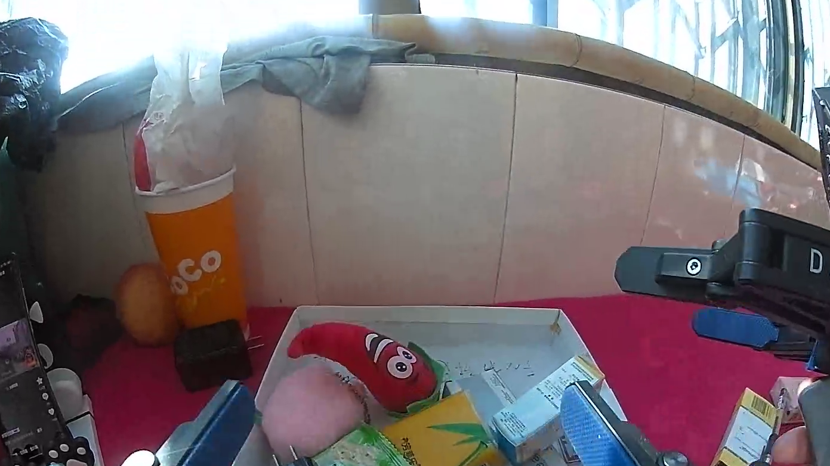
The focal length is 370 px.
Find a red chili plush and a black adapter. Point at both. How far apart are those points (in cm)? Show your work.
Red chili plush: at (376, 357), depth: about 24.4 cm
Black adapter: at (212, 354), depth: about 26.6 cm
Gap in the image plane: about 13.9 cm
Depth gap = 26.6 - 24.4 = 2.2 cm
Straight-line distance = sqrt(gap in the image plane^2 + depth gap^2) = sqrt(13.9^2 + 2.2^2) = 14.1 cm
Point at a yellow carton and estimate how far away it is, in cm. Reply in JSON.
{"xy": [441, 443], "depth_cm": 19.8}
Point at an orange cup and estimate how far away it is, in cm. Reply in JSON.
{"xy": [197, 252], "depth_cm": 25.6}
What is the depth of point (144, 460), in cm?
6.2
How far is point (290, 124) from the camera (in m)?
0.300
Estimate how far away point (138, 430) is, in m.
0.224
